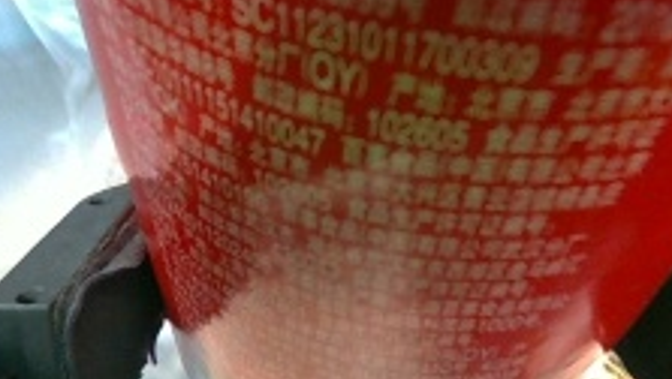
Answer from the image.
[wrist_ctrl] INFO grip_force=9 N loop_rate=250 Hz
What is the depth value of the spot at pixel <131, 242>, in cm?
8.5 cm
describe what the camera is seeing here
A close-up of a red container covered in pale Chinese text and numbers, with a black gripper part at the left edge and a bright, blurry background.
Judging by depth only, is the spot at pixel <37, 272> nearer to the viewer than the red chip can at <414, 133>? Answer yes or no.
no
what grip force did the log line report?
The log reports a grip force of 9 N.
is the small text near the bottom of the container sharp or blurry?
blurry and washed out
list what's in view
red printed container, black gripper part, clear plastic-looking material
